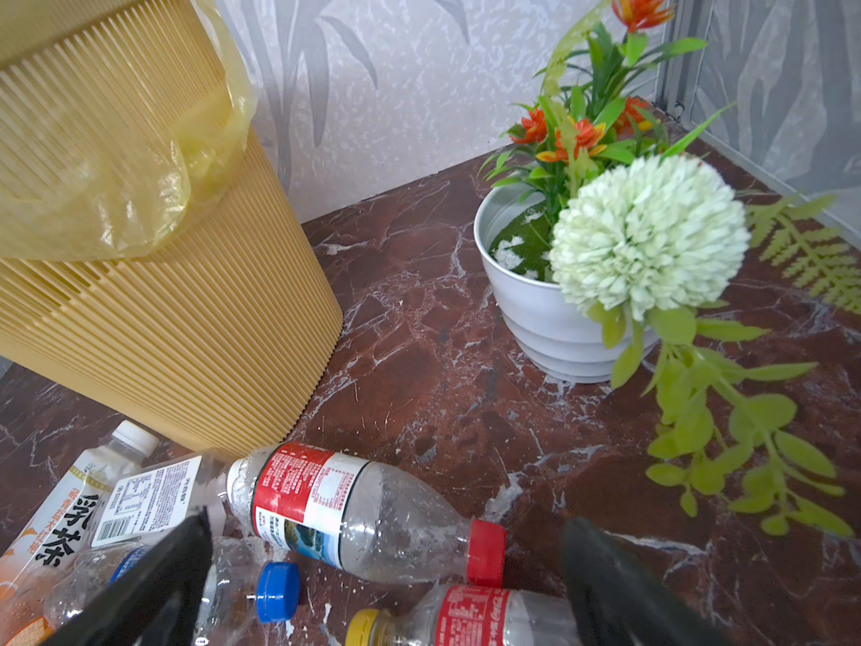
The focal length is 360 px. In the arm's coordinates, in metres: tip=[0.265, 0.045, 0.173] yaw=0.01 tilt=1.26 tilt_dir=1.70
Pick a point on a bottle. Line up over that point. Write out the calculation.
Bottle: pixel (460, 615)
Spot straight below the gripper: (466, 609)
Offset right in the image: about -0.004 m
Offset up in the image: about -0.002 m
Image right, in the arm's axes = (cos(yaw), sin(yaw)) = (cos(0.01), sin(0.01)) = (1.000, 0.010)
Image up, in the arm's axes = (-sin(yaw), cos(yaw)) = (-0.010, 1.000)
Move = offset right * image right + offset up * image up = -0.004 * (1.000, 0.010) + (-0.002) * (-0.010, 1.000) = (-0.004, -0.002) m
New position = tip + move = (0.265, 0.045) + (-0.004, -0.002) = (0.261, 0.043) m
Distance to move = sqrt((-0.004)^2 + (-0.002)^2) = 0.004 m
Lined up before moving (within 0.02 m)? 0.004 < 0.02, so yes
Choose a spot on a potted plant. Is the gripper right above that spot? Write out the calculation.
Potted plant: pixel (615, 232)
Spot straight below the gripper: (466, 609)
Offset right in the image: about 0.094 m
Offset up in the image: about 0.089 m
Image right, in the arm's axes = (cos(yaw), sin(yaw)) = (cos(0.01), sin(0.01)) = (1.000, 0.010)
Image up, in the arm's axes = (-sin(yaw), cos(yaw)) = (-0.010, 1.000)
Move = offset right * image right + offset up * image up = 0.094 * (1.000, 0.010) + 0.089 * (-0.010, 1.000) = (0.093, 0.090) m
New position = tip + move = (0.265, 0.045) + (0.093, 0.090) = (0.358, 0.135) m
Distance to move = sqrt(0.093^2 + 0.090^2) = 0.129 m
Lined up (within 0.02 m)? 0.129 >= 0.02, so no
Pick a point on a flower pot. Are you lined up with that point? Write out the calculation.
Flower pot: pixel (557, 335)
Spot straight below the gripper: (466, 609)
Offset right in the image: about 0.081 m
Offset up in the image: about 0.120 m
Image right, in the arm's axes = (cos(yaw), sin(yaw)) = (cos(0.01), sin(0.01)) = (1.000, 0.010)
Image up, in the arm's axes = (-sin(yaw), cos(yaw)) = (-0.010, 1.000)
Move = offset right * image right + offset up * image up = 0.081 * (1.000, 0.010) + 0.120 * (-0.010, 1.000) = (0.080, 0.121) m
New position = tip + move = (0.265, 0.045) + (0.080, 0.121) = (0.345, 0.166) m
Distance to move = sqrt(0.080^2 + 0.121^2) = 0.145 m
Lined up (within 0.02 m)? 0.145 >= 0.02, so no
